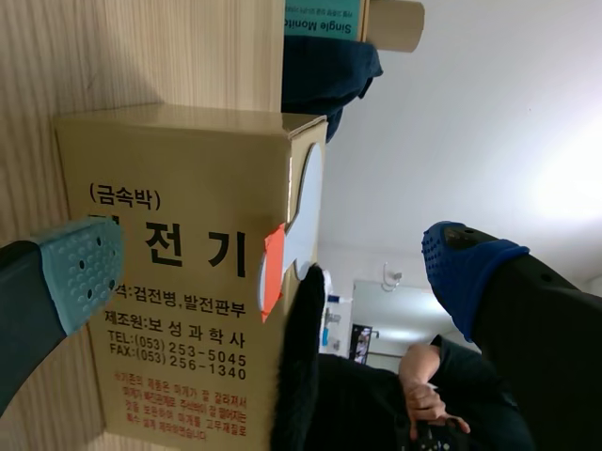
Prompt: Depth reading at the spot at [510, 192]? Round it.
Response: Depth: 166 cm.

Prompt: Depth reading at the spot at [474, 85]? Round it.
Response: Depth: 118 cm.

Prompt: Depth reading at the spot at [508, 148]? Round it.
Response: Depth: 142 cm.

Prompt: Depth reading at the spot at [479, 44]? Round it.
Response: Depth: 105 cm.

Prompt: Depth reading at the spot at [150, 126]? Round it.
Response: Depth: 14 cm.

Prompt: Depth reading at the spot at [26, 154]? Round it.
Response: Depth: 14 cm.

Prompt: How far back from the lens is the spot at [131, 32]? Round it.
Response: It's about 19 cm away.

